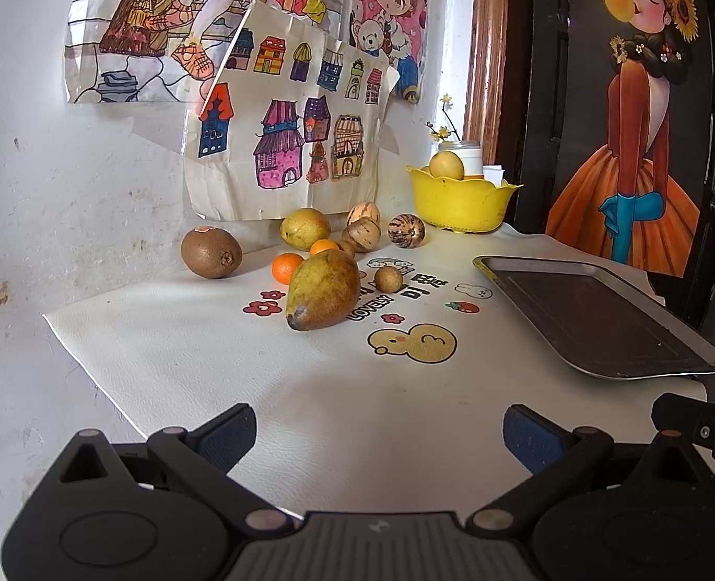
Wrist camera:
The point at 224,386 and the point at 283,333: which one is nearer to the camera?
The point at 224,386 sits closer.

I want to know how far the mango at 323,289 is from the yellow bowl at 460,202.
Just about 426 mm.

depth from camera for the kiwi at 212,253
Somewhere near 339 mm.

